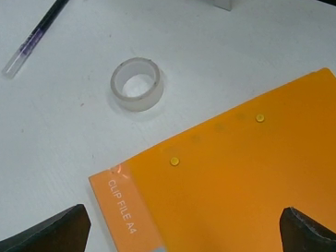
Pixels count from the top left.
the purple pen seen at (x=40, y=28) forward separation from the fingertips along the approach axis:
30.3cm
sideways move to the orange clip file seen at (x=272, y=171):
6.9cm right
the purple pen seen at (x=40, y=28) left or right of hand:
Left
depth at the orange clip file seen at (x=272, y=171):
31.0cm
